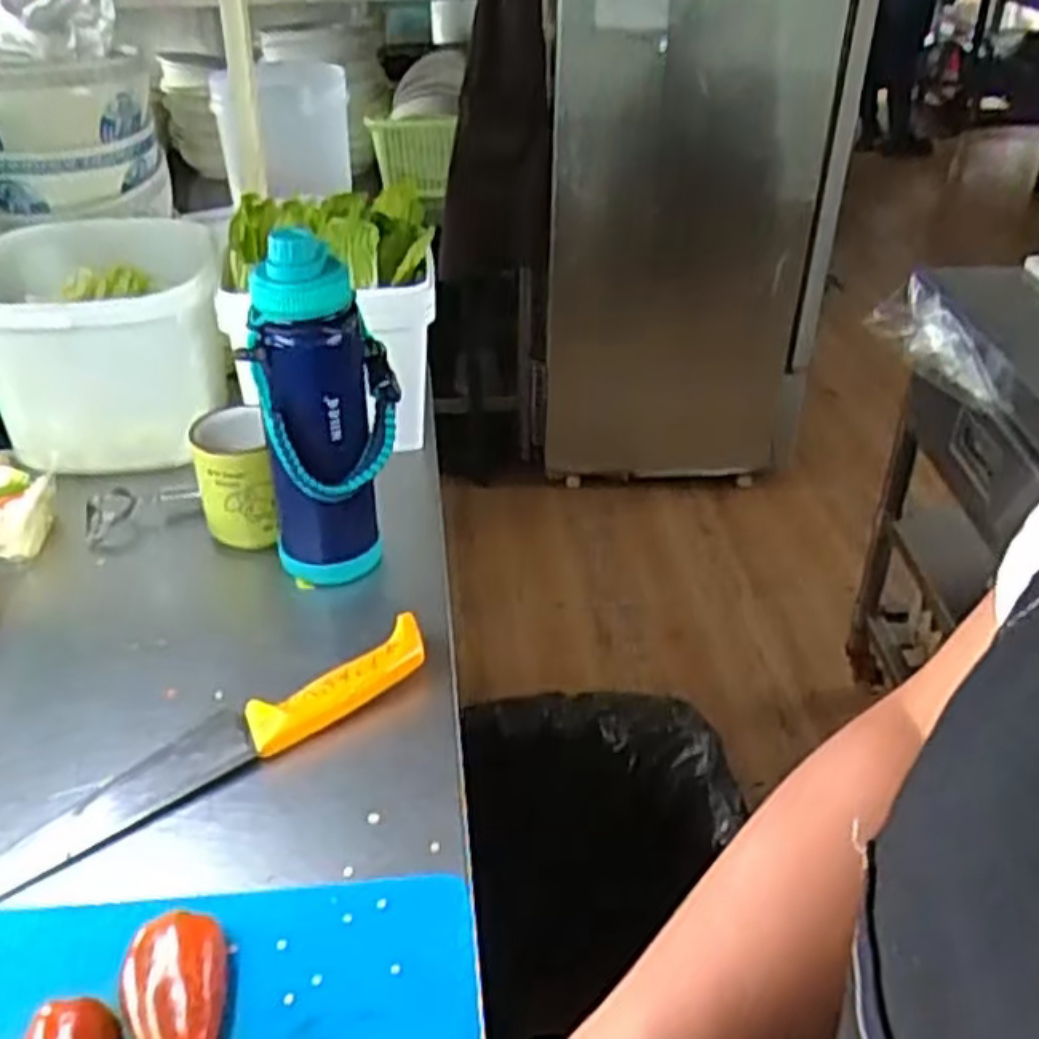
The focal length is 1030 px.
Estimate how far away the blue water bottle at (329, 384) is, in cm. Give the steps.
Edge pixels: (292, 227), (359, 578)
Actual size ≈ 26.3 cm
Size in the image = √((359 − 292)² + (578 − 227)²) = 357 px
Depth = focal length × actual size ÷ size in the image = 1030 × 26.3 ÷ 357 = 75.9 cm
